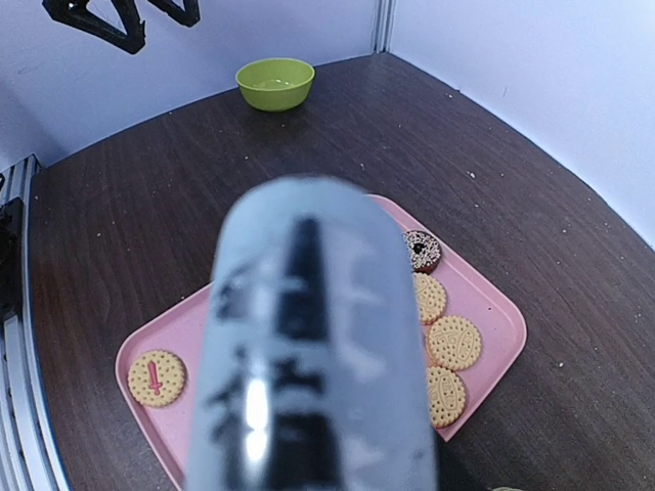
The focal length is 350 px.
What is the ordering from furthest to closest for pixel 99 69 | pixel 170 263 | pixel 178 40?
pixel 178 40 → pixel 99 69 → pixel 170 263

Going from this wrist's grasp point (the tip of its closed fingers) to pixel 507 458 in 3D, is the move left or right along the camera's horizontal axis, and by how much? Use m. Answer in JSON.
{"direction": "right", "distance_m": 0.135}

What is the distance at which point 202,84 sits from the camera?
53.5 cm

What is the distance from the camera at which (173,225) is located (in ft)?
1.110

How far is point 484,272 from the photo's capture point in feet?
1.053

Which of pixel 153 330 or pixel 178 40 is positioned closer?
pixel 153 330

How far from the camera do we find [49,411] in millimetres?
207

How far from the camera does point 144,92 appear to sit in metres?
0.480

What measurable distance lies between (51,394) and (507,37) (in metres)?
0.747

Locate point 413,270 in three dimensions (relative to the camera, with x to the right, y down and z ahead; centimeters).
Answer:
(7.2, 2.5, 30.1)

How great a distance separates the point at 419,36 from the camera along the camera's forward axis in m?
0.598

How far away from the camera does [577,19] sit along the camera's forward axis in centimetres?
33.5

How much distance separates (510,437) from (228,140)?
0.452 metres

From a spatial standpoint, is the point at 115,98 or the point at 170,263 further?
the point at 115,98

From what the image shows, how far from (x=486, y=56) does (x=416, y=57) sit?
0.174m

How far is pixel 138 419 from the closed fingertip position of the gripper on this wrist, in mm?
201

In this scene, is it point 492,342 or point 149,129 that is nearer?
point 492,342

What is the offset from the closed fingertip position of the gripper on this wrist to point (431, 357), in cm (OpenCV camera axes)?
(7.6, 3.6, 16.4)

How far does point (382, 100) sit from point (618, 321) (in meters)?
0.451

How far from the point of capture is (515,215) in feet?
1.222

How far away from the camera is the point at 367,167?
406 millimetres

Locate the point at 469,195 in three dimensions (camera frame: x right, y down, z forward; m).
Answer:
(0.161, -0.055, 0.387)

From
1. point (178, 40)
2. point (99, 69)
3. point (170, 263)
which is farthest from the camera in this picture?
point (178, 40)

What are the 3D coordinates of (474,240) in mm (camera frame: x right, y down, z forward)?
(149, -2, 345)

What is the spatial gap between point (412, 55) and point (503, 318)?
0.576 m

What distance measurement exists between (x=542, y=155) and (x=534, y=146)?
0.075 ft

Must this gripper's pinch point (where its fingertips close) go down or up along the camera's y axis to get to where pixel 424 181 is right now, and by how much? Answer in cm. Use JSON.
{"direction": "up", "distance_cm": 12.7}
